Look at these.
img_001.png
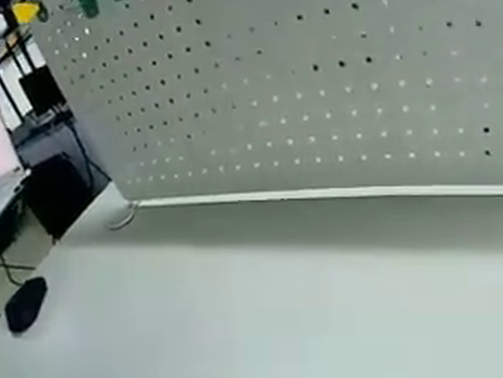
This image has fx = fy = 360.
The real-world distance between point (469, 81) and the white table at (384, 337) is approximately 0.231 m.
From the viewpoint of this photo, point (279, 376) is 0.249 m away.
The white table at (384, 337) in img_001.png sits 0.244 m from the camera.
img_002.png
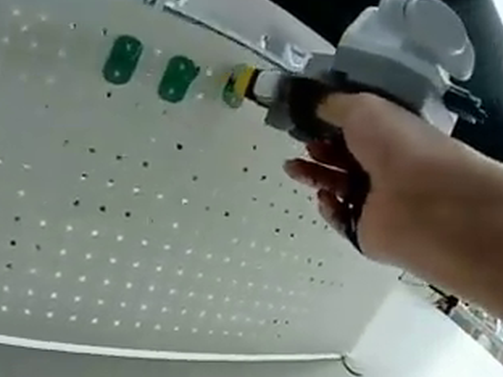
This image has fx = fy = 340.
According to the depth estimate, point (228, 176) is 0.353 m from the camera.
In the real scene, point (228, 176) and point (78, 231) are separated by 0.159 m, point to point.
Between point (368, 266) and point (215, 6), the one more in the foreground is point (368, 266).
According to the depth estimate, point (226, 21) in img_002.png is 2.873 m from the camera.
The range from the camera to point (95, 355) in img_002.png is 0.330 m.
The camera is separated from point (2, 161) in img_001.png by 0.668 m.
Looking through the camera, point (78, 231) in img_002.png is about 0.287 m away.
